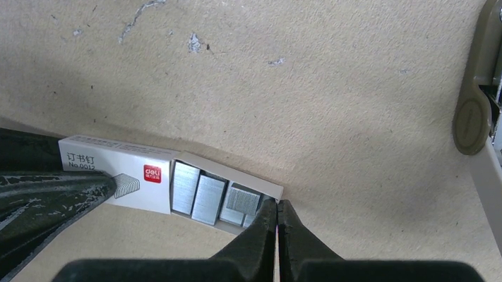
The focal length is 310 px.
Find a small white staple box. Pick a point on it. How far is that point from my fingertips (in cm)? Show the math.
Where the fingertips would meet: pixel (277, 205), depth ≈ 15.0 cm
Small white staple box: pixel (136, 163), depth ≈ 14.2 cm
Ahead = object depth − fingertip depth = 14.2 − 15.0 = -0.8 cm
Right of the fingertips ≈ -6.5 cm
Down from the fingertips ≈ -2.0 cm
Distance = √(ahead² + right² + down²) = √((-0.8)² + (-6.5)² + (-2.0)²) = 6.8 cm
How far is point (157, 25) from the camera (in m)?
0.131
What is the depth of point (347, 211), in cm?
16.2
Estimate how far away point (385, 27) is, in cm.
12.5
